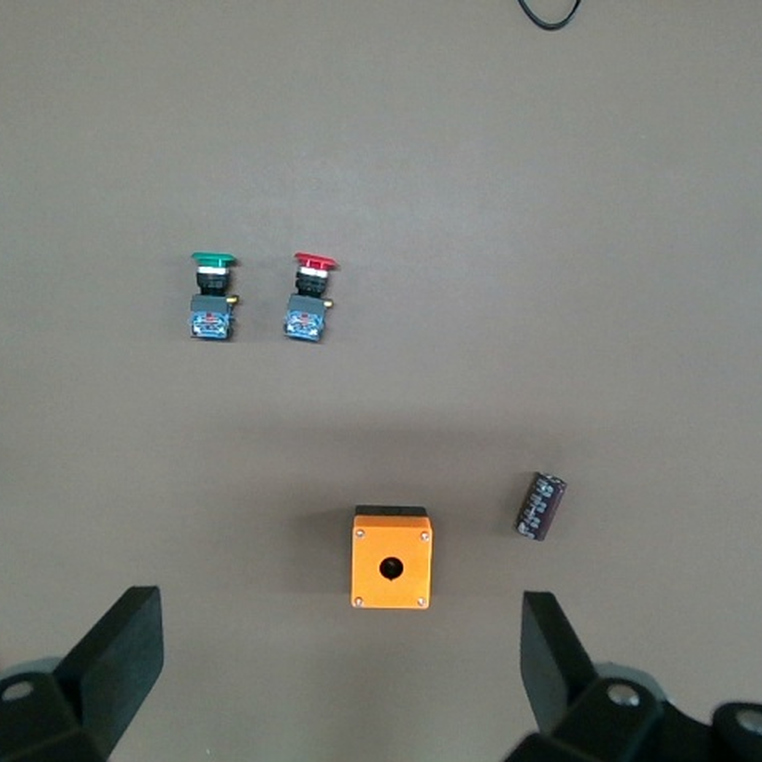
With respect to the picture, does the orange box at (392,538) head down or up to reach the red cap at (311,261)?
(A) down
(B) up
(B)

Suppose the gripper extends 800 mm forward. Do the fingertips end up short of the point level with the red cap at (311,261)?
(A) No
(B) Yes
(A)

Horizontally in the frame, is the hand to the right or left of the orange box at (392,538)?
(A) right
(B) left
(B)

